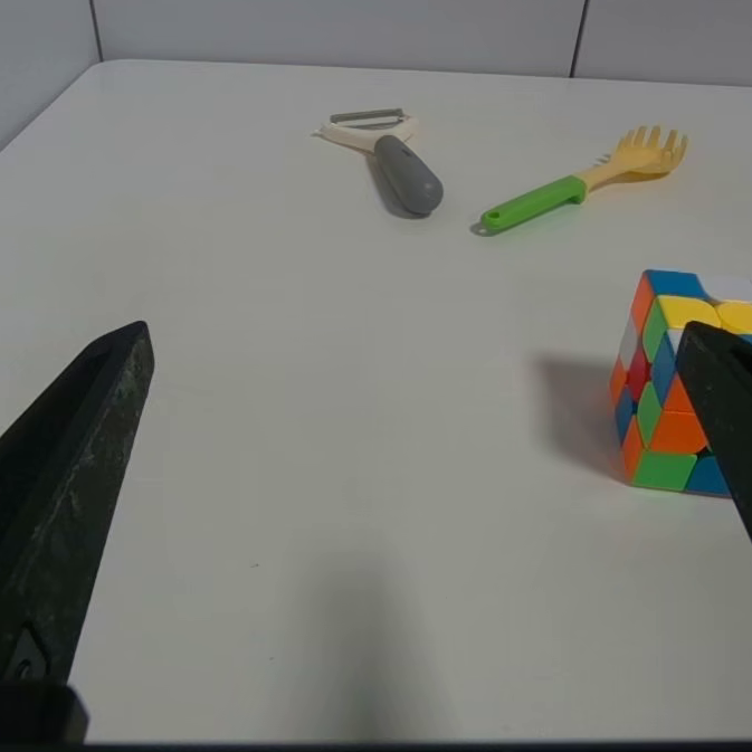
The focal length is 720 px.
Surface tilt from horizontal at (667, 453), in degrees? Approx. 88°.
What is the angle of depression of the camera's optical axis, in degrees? Approx. 43°.
